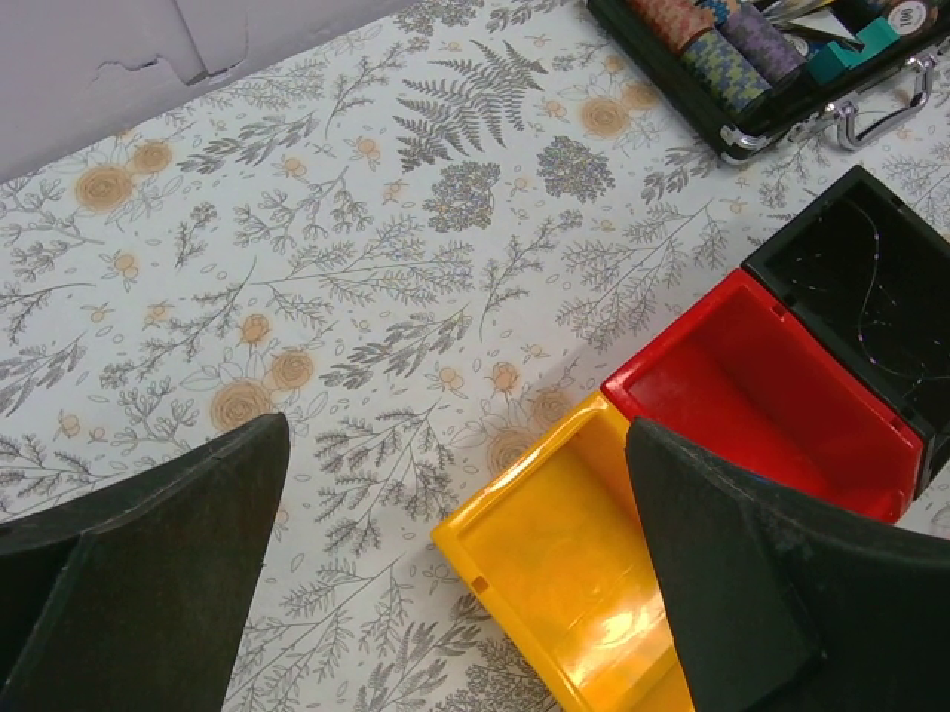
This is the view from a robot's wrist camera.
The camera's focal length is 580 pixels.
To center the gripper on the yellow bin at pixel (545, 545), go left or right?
Right.
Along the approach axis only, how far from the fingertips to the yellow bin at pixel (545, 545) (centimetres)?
6.2 cm.
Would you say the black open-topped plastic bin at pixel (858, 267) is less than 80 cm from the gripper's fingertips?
Yes.
